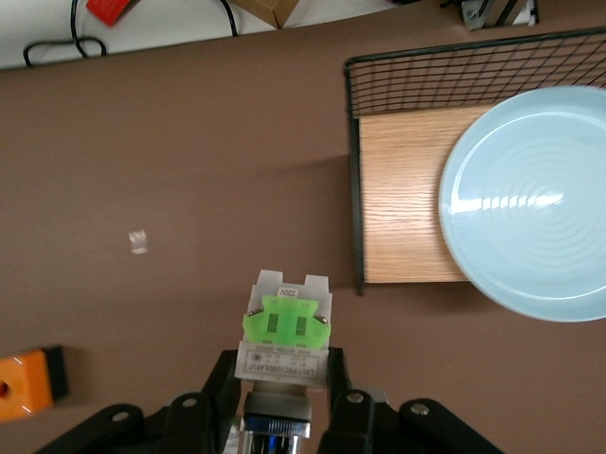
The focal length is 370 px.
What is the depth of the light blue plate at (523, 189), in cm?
29.2
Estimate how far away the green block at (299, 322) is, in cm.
15.5
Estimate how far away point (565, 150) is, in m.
0.30
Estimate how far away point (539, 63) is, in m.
0.46
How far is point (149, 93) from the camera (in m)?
0.54
